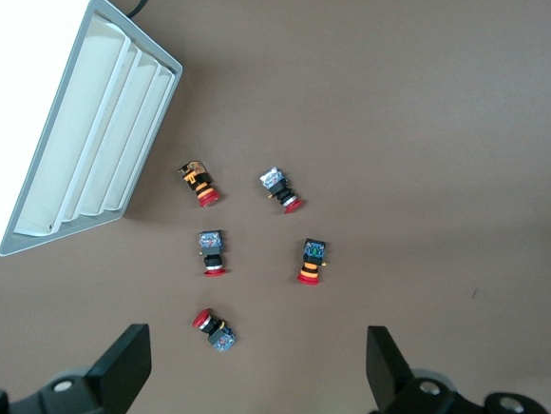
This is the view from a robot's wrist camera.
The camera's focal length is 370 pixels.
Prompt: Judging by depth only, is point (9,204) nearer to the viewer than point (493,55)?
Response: Yes

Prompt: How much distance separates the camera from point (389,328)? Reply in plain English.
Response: That's 66.9 cm.

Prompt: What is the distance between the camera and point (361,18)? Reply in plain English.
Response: 60.7 cm.

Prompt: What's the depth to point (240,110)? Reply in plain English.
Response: It's about 63.3 cm away.

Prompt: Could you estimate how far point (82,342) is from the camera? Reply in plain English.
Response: Close to 69.4 cm.

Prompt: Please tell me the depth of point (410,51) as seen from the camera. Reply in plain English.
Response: Around 61.1 cm.

